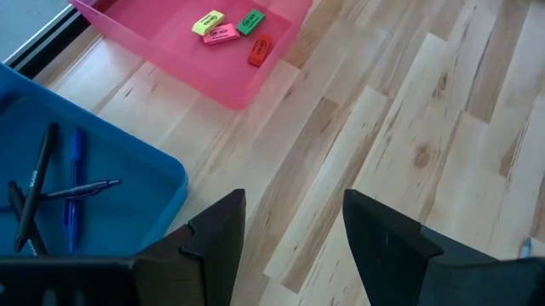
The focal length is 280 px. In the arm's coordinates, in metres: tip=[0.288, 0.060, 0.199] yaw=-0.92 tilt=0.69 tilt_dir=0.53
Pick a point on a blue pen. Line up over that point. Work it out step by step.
Blue pen: pixel (77, 150)
Where the gripper would land: (266, 235)
Offset right in the picture ≈ -0.217 m
Offset up in the picture ≈ 0.091 m
Picture right, in the arm's axes = (cos(yaw), sin(yaw)) = (cos(-0.92), sin(-0.92)) = (0.606, -0.796)
Picture up, in the arm's axes = (-sin(yaw), cos(yaw)) = (0.796, 0.606)
Move = offset right × picture right + offset up × picture up = -0.217 × (0.606, -0.796) + 0.091 × (0.796, 0.606) = (-0.059, 0.228) m
Target = tip + move = (0.288, 0.060) + (-0.059, 0.228) = (0.229, 0.288) m
Distance to move = √((-0.059)² + 0.228²) = 0.236 m
Already lined up (within 0.02 m)? 0.236 ≥ 0.02, so no
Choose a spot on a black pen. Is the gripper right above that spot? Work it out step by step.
Black pen: pixel (49, 137)
Where the gripper would land: (266, 235)
Offset right in the picture ≈ -0.248 m
Offset up in the picture ≈ 0.105 m
Picture right, in the arm's axes = (cos(yaw), sin(yaw)) = (cos(-0.92), sin(-0.92)) = (0.606, -0.796)
Picture up, in the arm's axes = (-sin(yaw), cos(yaw)) = (0.796, 0.606)
Move = offset right × picture right + offset up × picture up = -0.248 × (0.606, -0.796) + 0.105 × (0.796, 0.606) = (-0.067, 0.261) m
Target = tip + move = (0.288, 0.060) + (-0.067, 0.261) = (0.221, 0.321) m
Distance to move = √((-0.067)² + 0.261²) = 0.269 m
Lined up (within 0.02 m)? 0.269 ≥ 0.02, so no
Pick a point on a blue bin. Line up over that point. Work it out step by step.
Blue bin: pixel (129, 213)
Where the gripper would land: (266, 235)
Offset right in the picture ≈ -0.151 m
Offset up in the picture ≈ 0.022 m
Picture right, in the arm's axes = (cos(yaw), sin(yaw)) = (cos(-0.92), sin(-0.92)) = (0.606, -0.796)
Picture up, in the arm's axes = (-sin(yaw), cos(yaw)) = (0.796, 0.606)
Move = offset right × picture right + offset up × picture up = -0.151 × (0.606, -0.796) + 0.022 × (0.796, 0.606) = (-0.074, 0.134) m
Target = tip + move = (0.288, 0.060) + (-0.074, 0.134) = (0.214, 0.194) m
Distance to move = √((-0.074)² + 0.134²) = 0.153 m
Already lined up (within 0.02 m)? 0.153 ≥ 0.02, so no
